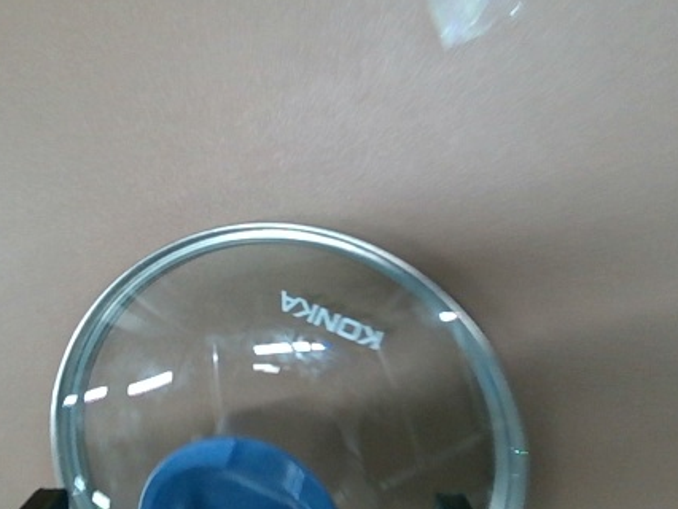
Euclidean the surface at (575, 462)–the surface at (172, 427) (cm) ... 14.4
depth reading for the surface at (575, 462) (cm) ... 21.3
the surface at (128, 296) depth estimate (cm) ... 22.2
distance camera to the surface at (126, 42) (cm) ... 21.3
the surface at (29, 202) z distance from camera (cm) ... 22.4
